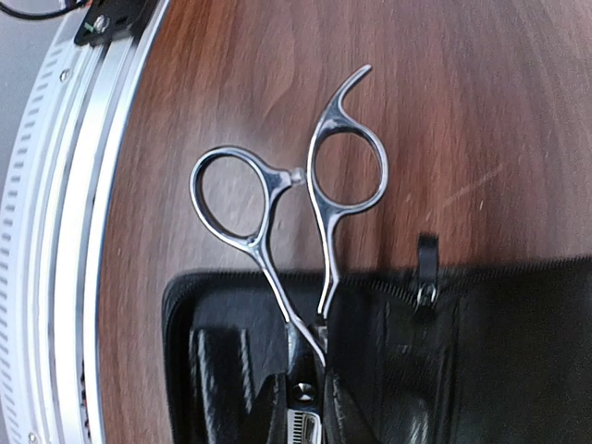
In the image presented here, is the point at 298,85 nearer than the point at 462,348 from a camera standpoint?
No

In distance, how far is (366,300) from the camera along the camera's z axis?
0.119 meters

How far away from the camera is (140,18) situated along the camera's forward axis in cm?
16.3

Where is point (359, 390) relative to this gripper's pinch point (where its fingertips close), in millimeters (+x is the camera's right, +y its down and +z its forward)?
(22, 14, 21)

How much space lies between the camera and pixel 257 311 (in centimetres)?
12.2

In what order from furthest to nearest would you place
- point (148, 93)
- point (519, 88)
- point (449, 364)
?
1. point (148, 93)
2. point (519, 88)
3. point (449, 364)

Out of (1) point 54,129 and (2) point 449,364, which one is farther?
(1) point 54,129

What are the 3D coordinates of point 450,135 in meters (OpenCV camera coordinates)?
(0.069, -0.039, 0.131)

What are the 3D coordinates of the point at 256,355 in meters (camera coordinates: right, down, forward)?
(-0.018, 0.055, 0.120)

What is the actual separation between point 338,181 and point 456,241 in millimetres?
59

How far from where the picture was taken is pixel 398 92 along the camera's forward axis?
0.138m

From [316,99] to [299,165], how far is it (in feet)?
0.114

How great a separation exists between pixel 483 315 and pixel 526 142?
8.8 cm

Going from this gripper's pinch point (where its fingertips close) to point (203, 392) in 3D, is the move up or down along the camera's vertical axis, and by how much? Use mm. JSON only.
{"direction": "down", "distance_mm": 19}

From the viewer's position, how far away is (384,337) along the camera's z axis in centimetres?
11.6

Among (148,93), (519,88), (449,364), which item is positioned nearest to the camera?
(449,364)

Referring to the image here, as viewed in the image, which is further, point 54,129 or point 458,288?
point 54,129

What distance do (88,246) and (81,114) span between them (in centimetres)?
9.1

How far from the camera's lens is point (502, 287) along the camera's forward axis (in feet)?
0.342

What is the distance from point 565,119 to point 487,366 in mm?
134

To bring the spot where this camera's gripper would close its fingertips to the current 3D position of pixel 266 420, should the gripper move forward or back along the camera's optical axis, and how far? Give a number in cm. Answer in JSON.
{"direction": "back", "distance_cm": 3.2}

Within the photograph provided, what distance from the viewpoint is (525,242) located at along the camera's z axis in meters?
0.119

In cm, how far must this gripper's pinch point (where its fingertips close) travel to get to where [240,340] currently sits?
4.0

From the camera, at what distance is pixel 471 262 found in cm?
12.2

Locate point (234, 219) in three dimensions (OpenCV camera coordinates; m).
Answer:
(-0.030, 0.000, 0.141)

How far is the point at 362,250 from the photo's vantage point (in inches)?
5.13

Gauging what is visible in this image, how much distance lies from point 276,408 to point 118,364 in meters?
0.126
